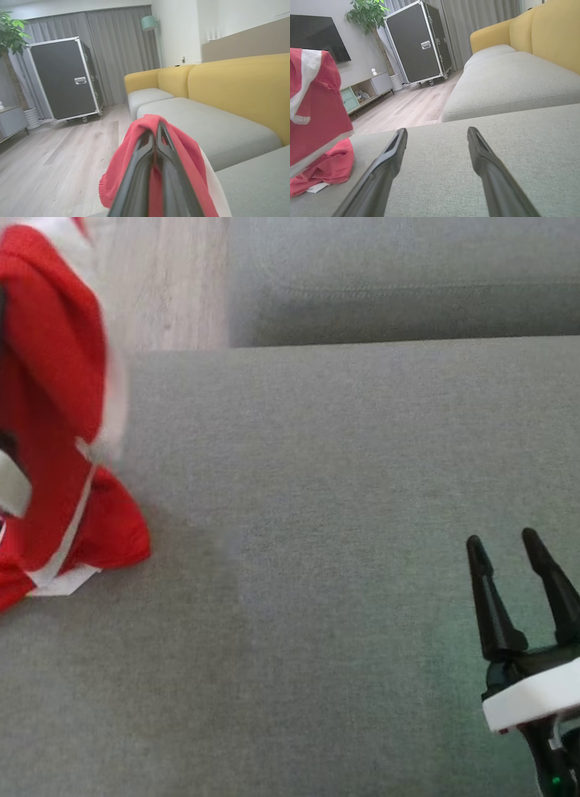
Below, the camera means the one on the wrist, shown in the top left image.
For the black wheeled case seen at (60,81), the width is 74 centimeters.
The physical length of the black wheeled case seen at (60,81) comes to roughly 115 centimeters.
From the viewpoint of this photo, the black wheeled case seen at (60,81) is 216 centimeters away.
